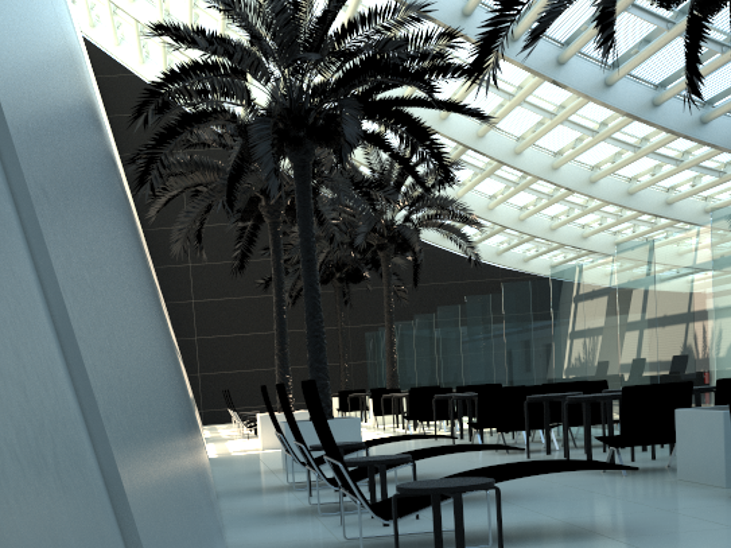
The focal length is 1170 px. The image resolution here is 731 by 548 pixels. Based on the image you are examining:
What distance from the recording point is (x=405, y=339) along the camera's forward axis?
107 ft

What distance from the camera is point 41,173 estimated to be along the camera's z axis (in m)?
1.68

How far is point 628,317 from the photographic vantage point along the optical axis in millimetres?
15893

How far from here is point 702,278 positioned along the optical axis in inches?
574

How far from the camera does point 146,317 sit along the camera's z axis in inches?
213

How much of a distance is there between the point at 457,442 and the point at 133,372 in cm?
1712

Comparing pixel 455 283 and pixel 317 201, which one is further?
pixel 455 283

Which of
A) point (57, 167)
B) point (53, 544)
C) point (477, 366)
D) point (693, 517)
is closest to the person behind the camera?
point (53, 544)

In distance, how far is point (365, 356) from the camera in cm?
4081

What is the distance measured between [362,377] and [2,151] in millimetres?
39501

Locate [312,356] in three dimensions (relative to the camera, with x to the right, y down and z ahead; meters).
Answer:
(-0.70, 1.08, 15.81)

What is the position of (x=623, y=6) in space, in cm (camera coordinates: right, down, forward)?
(391, -397, 1974)

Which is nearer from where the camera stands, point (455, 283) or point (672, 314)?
point (672, 314)

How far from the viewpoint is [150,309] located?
7211 mm

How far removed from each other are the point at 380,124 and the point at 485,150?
12827 millimetres

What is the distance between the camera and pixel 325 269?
37259 millimetres

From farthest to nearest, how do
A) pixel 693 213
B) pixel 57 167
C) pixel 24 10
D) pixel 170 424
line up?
pixel 693 213
pixel 170 424
pixel 24 10
pixel 57 167

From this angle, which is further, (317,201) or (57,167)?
(317,201)

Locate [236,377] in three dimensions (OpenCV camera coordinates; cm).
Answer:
(-439, 347, 4011)

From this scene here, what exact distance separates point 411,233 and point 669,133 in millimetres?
6353

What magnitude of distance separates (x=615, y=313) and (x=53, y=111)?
1538 cm

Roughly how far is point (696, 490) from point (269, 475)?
6.34 m

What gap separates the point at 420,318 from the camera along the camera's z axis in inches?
1179
